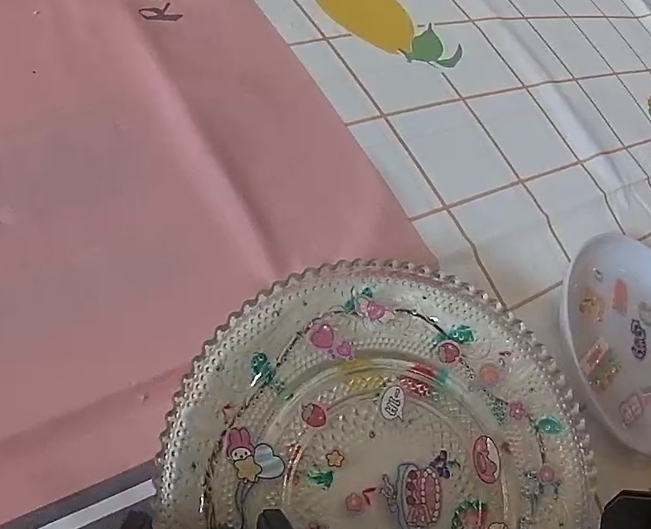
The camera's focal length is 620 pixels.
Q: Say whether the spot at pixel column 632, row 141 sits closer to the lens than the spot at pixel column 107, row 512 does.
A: No.
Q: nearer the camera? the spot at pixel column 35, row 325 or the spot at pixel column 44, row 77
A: spot at pixel column 35, row 325
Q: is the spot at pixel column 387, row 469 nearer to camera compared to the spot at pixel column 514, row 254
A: Yes.
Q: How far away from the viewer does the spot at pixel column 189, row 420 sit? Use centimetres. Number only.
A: 16.1
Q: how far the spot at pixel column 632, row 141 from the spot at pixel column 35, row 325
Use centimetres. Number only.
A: 31.7
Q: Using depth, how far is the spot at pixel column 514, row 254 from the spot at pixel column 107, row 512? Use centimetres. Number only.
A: 18.2
